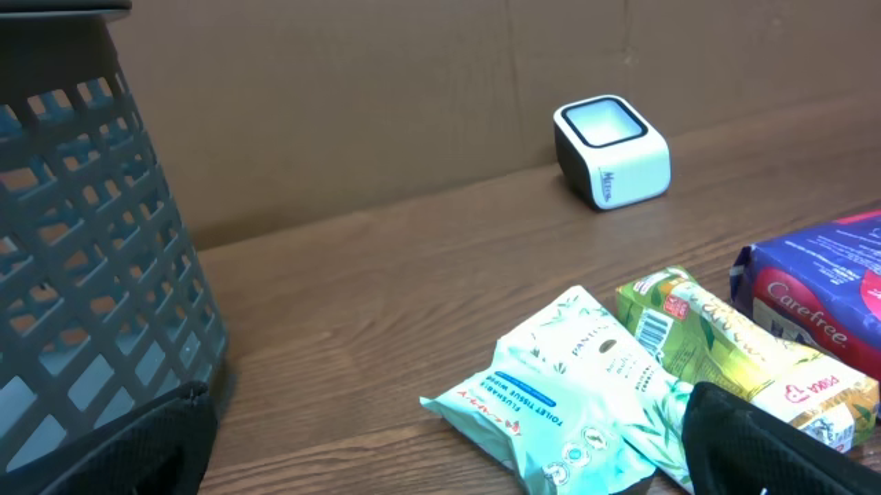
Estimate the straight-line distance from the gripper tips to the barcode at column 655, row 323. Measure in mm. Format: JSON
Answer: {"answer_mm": 236}
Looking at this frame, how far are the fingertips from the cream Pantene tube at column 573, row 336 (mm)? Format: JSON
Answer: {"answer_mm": 217}
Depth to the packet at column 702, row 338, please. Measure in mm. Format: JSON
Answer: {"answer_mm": 255}
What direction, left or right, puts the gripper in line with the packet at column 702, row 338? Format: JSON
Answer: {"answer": "right"}
